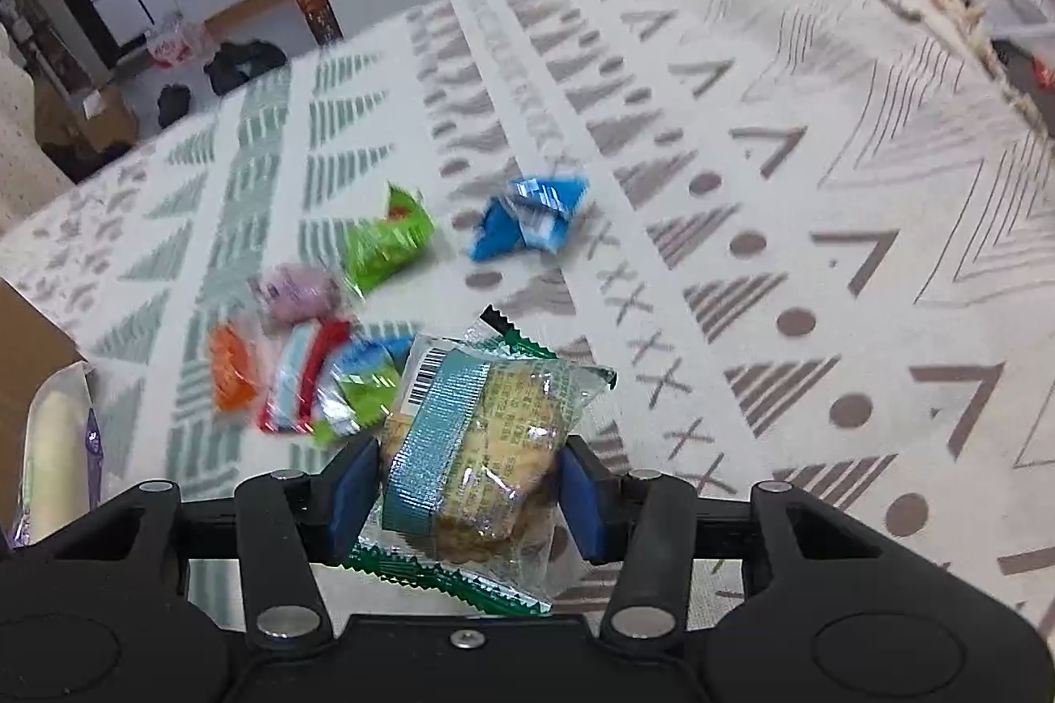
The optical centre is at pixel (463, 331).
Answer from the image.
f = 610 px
[request] in camera coordinates (x right, y down, z forward), what is the position of the green snack pack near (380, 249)? use inches.
[reply] [-1.7, -1.0, 12.0]
